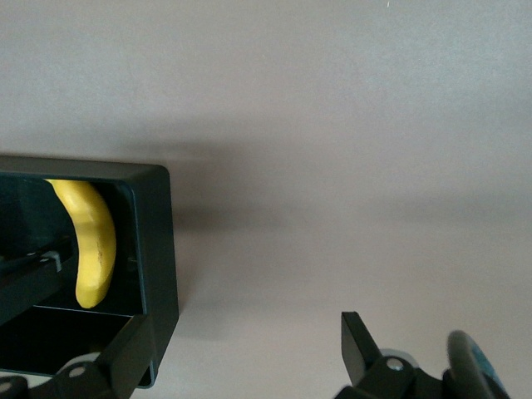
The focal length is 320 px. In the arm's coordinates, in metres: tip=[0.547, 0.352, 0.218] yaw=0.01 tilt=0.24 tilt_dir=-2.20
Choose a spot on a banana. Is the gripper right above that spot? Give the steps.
Banana: pixel (87, 209)
Going straight down, the gripper lands at: (283, 195)
Error right in the picture ~ -0.216 m
Error up in the picture ~ -0.010 m
Picture right, in the arm's axes = (cos(yaw), sin(yaw)) = (cos(0.01), sin(0.01)) = (1.000, 0.010)
Picture up, in the arm's axes = (-sin(yaw), cos(yaw)) = (-0.010, 1.000)
Move = error right * picture right + error up * picture up = -0.216 * (1.000, 0.010) + (-0.010) * (-0.010, 1.000) = (-0.216, -0.012) m
New position = tip + move = (0.547, 0.352) + (-0.216, -0.012) = (0.331, 0.340) m
Length of the move = sqrt((-0.216)**2 + (-0.012)**2) = 0.216 m
Lined up (within 0.02 m)? 0.216 >= 0.02, so no
